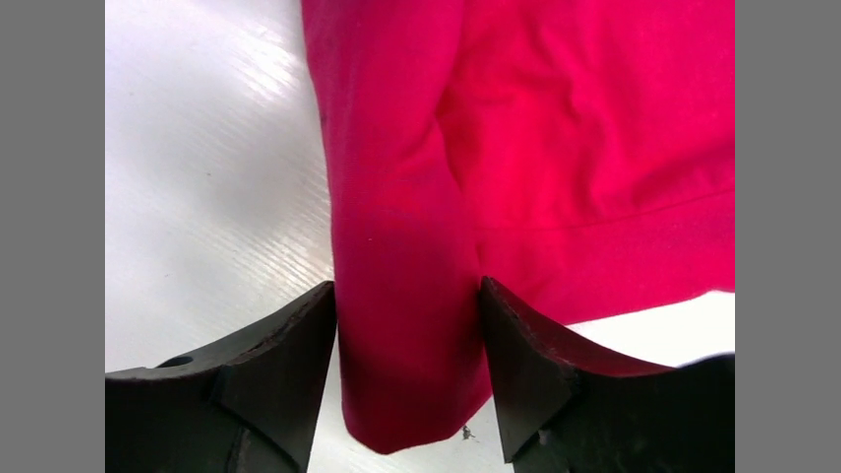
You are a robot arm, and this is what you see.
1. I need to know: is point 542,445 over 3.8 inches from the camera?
nope
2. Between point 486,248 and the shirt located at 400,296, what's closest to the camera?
the shirt located at 400,296
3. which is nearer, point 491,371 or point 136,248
point 491,371
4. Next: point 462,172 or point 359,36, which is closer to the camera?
point 359,36
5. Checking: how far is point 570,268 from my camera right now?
7.0 inches
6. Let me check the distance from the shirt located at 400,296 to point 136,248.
5.6 inches
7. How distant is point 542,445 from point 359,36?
5.1 inches
